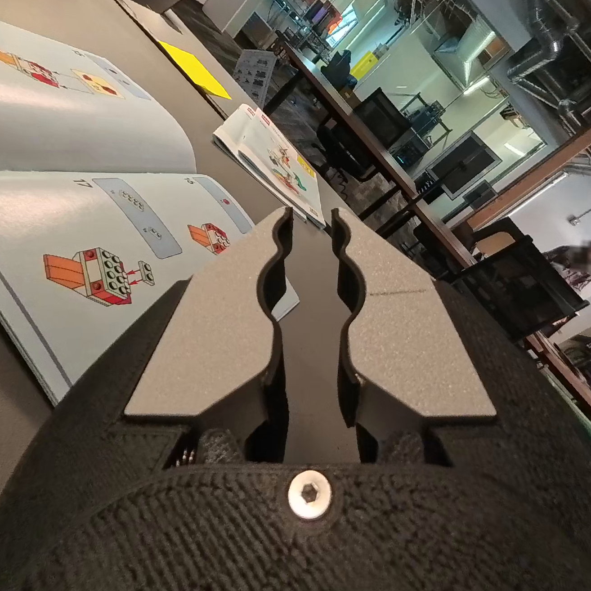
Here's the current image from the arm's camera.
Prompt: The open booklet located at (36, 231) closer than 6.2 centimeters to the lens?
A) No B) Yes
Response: A

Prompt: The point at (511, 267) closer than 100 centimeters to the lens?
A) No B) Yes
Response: A

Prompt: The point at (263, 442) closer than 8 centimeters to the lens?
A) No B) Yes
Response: A

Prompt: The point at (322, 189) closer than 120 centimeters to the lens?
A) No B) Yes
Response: B

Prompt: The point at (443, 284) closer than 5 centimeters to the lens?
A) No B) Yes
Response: A

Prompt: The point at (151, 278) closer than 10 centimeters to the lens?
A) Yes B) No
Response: B

